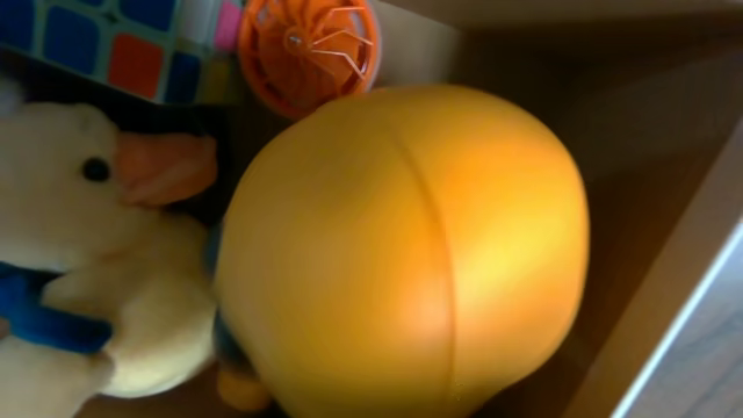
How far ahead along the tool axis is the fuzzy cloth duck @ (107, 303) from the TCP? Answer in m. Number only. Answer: 0.013
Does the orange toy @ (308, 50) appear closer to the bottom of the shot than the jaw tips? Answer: no
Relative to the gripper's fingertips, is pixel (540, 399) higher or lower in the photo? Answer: lower
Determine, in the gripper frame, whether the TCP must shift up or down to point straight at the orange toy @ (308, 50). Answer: up
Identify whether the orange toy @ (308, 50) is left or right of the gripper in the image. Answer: left
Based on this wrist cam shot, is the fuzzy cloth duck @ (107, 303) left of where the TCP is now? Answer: yes
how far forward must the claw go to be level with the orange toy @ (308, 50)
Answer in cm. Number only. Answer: 7.4
